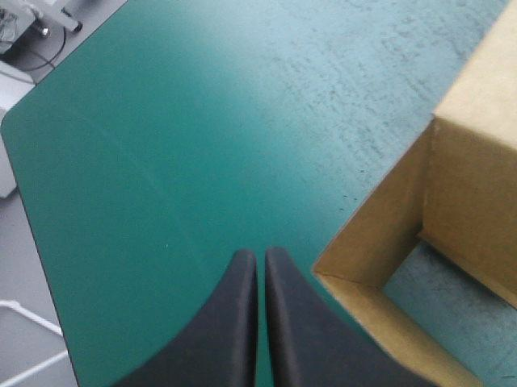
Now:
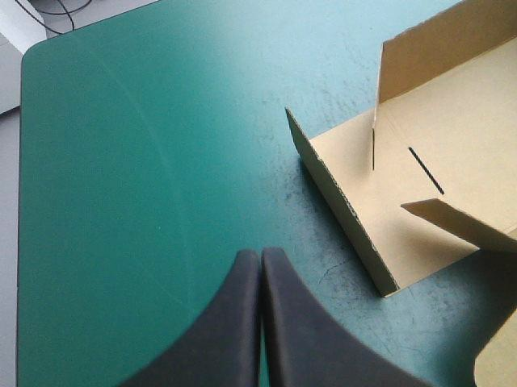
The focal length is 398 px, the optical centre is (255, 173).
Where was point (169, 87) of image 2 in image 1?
[134, 108]
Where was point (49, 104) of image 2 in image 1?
[37, 164]
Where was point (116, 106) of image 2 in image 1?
[94, 144]
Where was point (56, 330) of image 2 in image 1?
[110, 370]
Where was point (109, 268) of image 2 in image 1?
[136, 298]
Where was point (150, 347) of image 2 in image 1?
hidden
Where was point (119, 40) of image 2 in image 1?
[77, 79]
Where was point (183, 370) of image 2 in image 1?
on the gripper
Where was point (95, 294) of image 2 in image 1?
[132, 327]
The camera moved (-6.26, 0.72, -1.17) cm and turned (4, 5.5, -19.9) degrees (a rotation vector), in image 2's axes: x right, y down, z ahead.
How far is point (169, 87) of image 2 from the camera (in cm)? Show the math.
Same point in image 1: (134, 108)
Lens distortion: small
With the camera's turn undone = (134, 108) rotated by (-4, -5.5, 19.9) degrees = (119, 90)
Disparity in x = 119 - 169 = -50 px
Pixels from centre = 119 - 255 = -136 px
Depth = (focal length * move right - pixels from centre * move ahead) / disparity = (398 * (-6.26) - (-136) * (-1.17)) / (-50) = (-2491.48 - 159.12) / (-50) = -2650.6 / (-50) = 53.0 cm
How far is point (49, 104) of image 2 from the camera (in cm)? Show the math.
Same point in image 1: (37, 164)
Lens distortion: small
With the camera's turn undone = (37, 164) rotated by (-4, -5.5, 19.9) degrees = (-1, 107)
Disparity in x = -1 - 49 = -50 px
Pixels from centre = -1 - 255 = -256 px
Depth = (focal length * move right - pixels from centre * move ahead) / disparity = (398 * (-6.26) - (-256) * (-1.17)) / (-50) = (-2491.48 - 299.52) / (-50) = -2791 / (-50) = 55.8 cm
